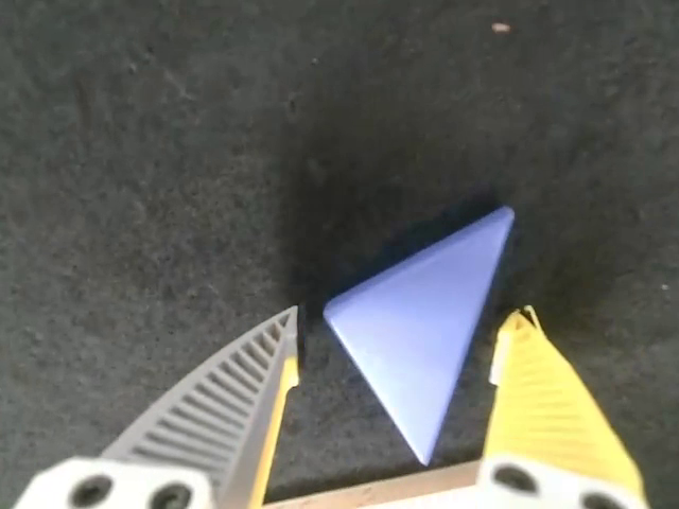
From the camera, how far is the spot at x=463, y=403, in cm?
approx. 13.7 centimetres

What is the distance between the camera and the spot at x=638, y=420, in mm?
approx. 134 millimetres

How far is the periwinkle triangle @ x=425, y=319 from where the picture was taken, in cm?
approx. 12.0 centimetres

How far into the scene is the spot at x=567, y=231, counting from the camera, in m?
approx. 0.114 metres

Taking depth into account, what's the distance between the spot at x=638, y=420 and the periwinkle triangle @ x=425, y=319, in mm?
approx. 70 millimetres

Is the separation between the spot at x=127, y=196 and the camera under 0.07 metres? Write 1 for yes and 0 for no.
0

